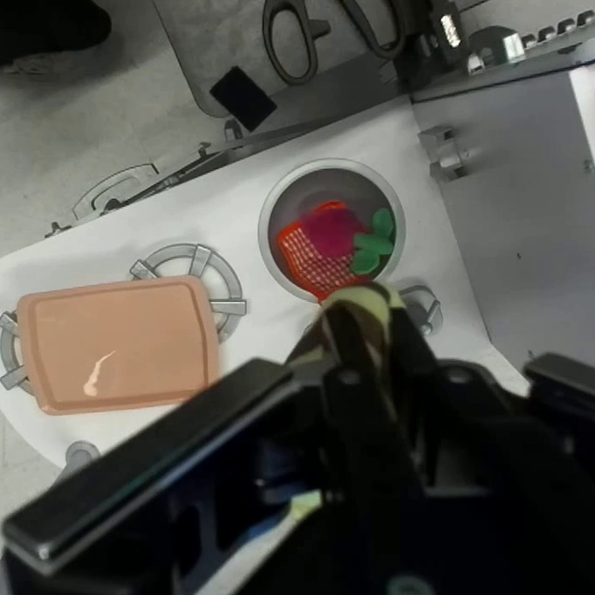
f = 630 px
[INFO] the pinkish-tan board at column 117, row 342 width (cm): 15.4
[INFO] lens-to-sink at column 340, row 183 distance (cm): 69.7
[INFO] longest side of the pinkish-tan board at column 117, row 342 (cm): 23.5
